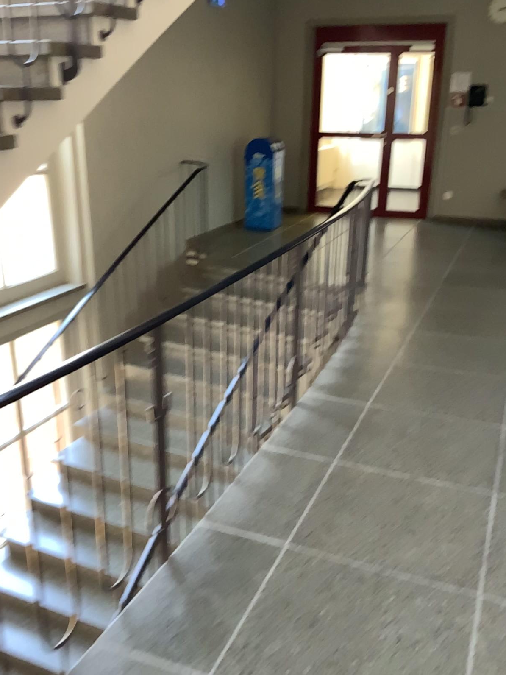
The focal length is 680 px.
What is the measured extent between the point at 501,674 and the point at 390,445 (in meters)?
1.43

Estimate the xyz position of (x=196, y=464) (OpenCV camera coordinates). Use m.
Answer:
(-0.22, 0.48, 2.58)

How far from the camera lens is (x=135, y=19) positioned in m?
3.20

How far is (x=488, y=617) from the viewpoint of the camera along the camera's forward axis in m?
2.20

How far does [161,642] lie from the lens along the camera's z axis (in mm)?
2094

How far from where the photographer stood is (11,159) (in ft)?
8.26

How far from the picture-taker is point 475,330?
16.2ft

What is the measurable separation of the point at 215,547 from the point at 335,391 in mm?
1632

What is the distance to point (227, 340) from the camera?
111 inches

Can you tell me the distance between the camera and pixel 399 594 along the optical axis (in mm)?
2302

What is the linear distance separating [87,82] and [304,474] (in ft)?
6.32

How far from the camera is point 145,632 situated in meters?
2.13

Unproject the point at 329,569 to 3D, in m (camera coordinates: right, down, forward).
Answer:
(0.27, 0.83, 2.43)

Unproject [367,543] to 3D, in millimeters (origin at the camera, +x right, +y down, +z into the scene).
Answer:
(435, 783, 2574)

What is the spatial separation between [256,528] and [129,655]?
2.49 feet

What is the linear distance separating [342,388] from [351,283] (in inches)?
45.9

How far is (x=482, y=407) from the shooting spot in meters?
3.73

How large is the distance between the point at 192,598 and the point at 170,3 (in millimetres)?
2696
